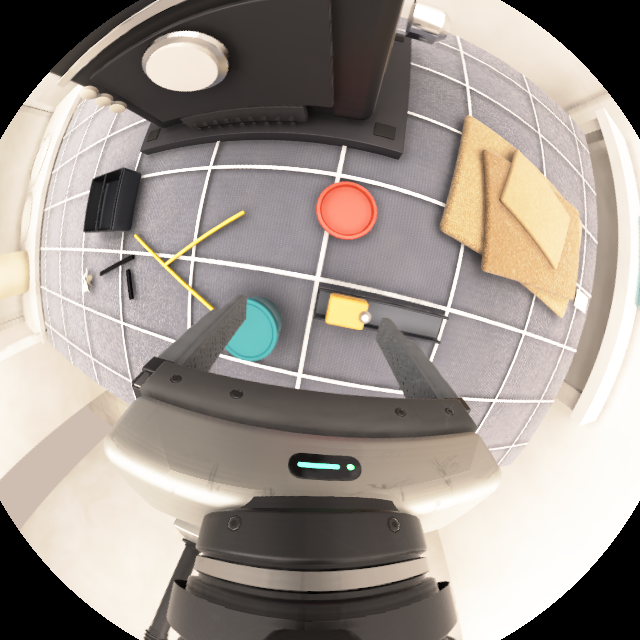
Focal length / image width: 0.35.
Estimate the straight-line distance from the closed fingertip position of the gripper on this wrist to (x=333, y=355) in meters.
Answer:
0.137

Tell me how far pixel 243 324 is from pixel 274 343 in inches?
1.84

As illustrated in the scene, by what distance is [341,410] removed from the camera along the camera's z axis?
0.231ft

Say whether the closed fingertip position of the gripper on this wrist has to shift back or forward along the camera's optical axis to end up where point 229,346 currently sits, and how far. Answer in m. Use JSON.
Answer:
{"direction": "forward", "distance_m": 0.071}

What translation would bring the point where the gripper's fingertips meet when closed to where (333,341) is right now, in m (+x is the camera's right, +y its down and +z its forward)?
(0.026, 0.034, 0.117)

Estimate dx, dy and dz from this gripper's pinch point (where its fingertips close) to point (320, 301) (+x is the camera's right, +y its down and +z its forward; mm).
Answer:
(7, -23, 94)

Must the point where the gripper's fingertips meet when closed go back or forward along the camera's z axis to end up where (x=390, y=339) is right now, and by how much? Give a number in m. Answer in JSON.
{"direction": "back", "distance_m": 0.030}

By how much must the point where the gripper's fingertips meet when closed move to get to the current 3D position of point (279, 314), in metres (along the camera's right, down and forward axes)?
(-0.051, -0.006, 0.101)

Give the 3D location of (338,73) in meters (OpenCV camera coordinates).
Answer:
(0.018, -0.245, 0.120)

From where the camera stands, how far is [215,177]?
0.268 metres

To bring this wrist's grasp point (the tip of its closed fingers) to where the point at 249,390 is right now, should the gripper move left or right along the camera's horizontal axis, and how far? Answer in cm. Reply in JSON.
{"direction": "left", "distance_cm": 1.8}

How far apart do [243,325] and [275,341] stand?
1.82 inches

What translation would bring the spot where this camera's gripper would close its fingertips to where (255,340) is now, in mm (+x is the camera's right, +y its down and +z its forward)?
(-77, 28, 66)

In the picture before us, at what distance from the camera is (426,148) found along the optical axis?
237mm

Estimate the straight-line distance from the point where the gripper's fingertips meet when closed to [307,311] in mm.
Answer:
108

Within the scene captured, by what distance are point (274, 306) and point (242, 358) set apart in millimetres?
85

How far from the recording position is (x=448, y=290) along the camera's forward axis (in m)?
0.293

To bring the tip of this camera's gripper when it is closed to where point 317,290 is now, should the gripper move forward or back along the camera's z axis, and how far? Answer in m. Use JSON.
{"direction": "forward", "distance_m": 0.093}

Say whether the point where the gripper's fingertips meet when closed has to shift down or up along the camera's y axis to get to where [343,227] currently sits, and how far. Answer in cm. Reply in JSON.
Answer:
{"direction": "up", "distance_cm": 12.0}

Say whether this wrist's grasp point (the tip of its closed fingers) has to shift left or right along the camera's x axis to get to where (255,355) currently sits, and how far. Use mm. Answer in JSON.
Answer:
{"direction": "left", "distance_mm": 79}
